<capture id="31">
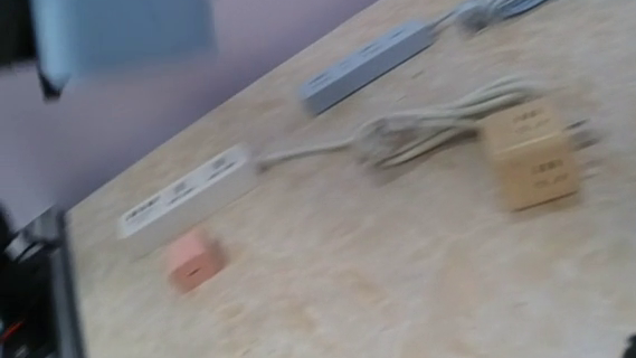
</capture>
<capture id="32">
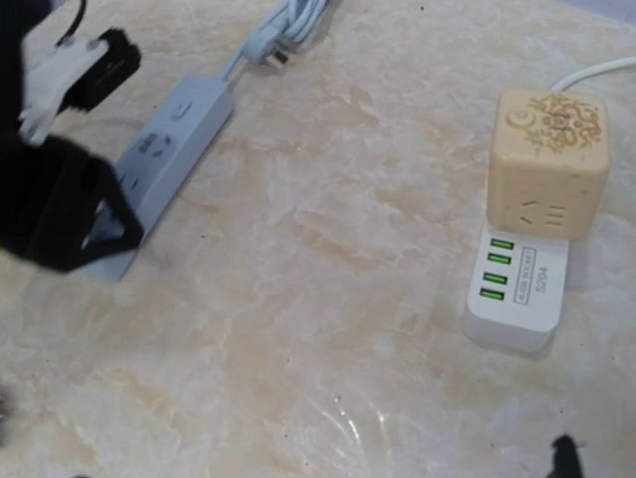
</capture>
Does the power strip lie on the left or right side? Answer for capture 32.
right
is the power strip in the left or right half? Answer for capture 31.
left
